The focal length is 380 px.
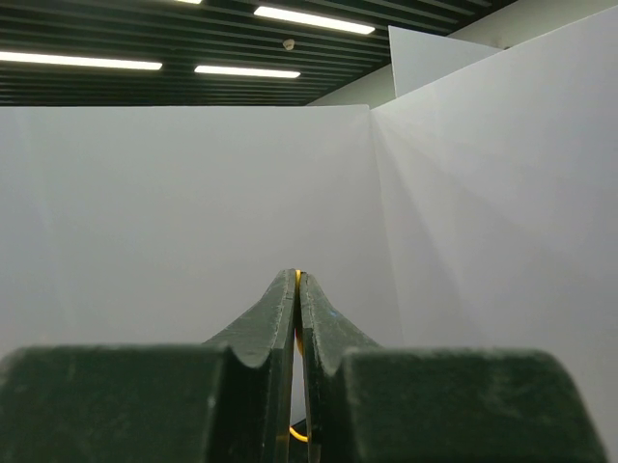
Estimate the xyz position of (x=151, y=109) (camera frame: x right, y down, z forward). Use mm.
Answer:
(-292, -244, 731)

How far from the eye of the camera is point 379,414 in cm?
3.0

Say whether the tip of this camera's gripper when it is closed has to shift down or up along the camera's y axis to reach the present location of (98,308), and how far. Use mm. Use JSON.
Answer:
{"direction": "down", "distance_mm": 111}

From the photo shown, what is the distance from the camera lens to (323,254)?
3.157 feet

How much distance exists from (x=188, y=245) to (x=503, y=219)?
0.652 m

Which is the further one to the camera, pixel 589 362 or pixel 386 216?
pixel 386 216

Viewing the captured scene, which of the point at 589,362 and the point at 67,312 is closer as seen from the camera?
the point at 67,312

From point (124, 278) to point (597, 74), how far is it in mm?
871

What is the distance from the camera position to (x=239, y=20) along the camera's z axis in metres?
2.778

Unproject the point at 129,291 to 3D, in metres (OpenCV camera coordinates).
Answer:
(-0.317, 0.105, 0.696)

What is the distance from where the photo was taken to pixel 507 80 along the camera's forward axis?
2.366ft

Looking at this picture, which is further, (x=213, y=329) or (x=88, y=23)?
(x=88, y=23)

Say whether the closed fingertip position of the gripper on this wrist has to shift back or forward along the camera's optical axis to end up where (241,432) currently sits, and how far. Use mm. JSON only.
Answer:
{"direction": "back", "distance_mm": 108}

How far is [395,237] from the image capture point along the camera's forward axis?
108.0 centimetres

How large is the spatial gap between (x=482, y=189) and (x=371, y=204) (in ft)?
1.053

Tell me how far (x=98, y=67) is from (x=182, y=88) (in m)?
0.930

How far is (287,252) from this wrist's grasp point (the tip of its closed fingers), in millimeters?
752

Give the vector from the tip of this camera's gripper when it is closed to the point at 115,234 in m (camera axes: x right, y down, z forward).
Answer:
(-0.337, -0.018, 0.536)

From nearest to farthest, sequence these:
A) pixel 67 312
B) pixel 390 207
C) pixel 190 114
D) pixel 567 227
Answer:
pixel 67 312, pixel 567 227, pixel 190 114, pixel 390 207

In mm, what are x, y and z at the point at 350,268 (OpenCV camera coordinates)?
(130, 90, 1014)

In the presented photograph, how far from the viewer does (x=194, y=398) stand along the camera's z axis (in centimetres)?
3.1

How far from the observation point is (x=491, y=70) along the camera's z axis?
29.37 inches

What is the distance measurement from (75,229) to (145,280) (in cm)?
14.9

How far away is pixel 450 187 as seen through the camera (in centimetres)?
88.6

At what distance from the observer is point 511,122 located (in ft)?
2.398

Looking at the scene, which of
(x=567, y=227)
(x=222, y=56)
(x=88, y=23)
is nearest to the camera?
(x=567, y=227)

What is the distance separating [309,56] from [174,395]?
4.079 m
